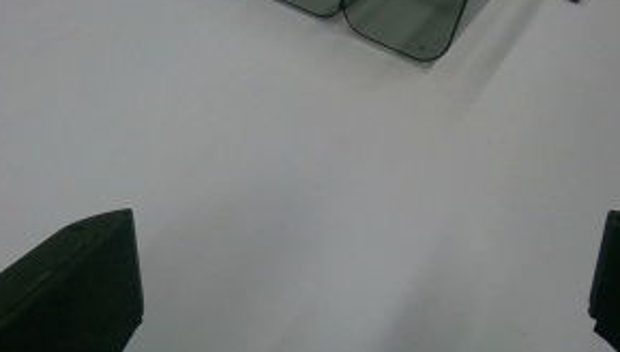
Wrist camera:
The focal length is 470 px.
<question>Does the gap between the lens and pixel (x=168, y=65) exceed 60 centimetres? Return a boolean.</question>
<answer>False</answer>
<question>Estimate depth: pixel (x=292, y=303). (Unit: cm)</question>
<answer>15.4 centimetres.</answer>
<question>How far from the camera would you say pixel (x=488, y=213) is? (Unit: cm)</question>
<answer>18.5 centimetres.</answer>
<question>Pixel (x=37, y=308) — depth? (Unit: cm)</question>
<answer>6.2 centimetres.</answer>
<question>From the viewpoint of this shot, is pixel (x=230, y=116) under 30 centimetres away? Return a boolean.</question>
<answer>True</answer>
